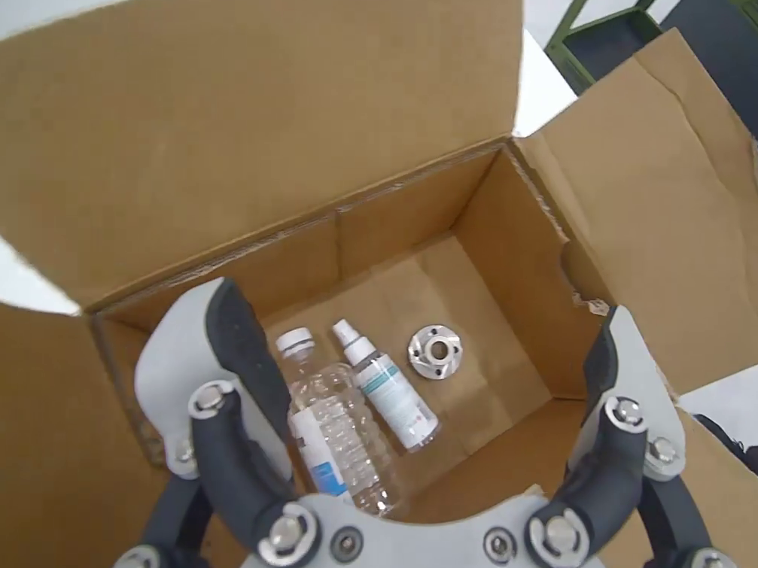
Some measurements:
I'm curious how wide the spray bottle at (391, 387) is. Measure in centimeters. Approximately 3.8 centimeters.
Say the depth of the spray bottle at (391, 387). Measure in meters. Around 0.320 meters.
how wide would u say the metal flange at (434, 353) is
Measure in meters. Close to 0.057 meters.
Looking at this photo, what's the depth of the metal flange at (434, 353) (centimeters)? Roughly 36.6 centimeters.
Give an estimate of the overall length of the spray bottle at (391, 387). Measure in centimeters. around 13.9 centimeters
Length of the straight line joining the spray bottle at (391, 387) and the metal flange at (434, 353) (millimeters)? My estimate is 64 millimeters.
